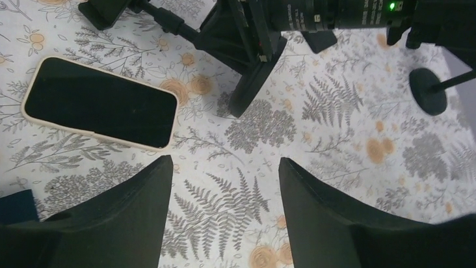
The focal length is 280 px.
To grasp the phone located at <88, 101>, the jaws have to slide left.
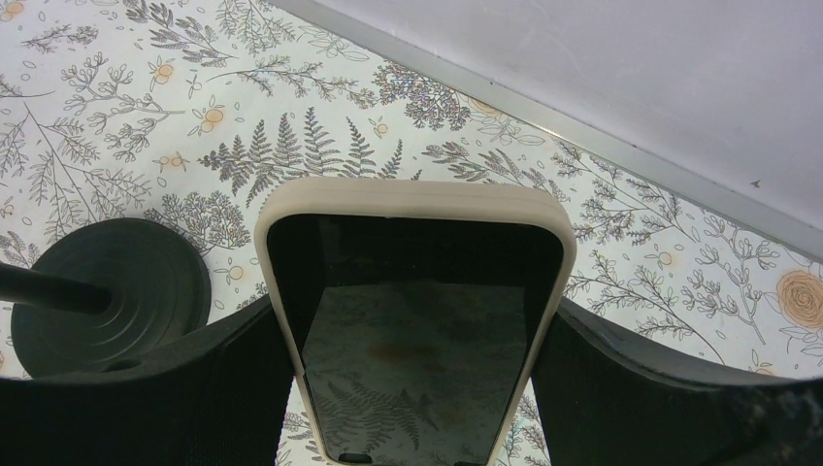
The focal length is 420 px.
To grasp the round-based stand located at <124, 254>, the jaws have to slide left.
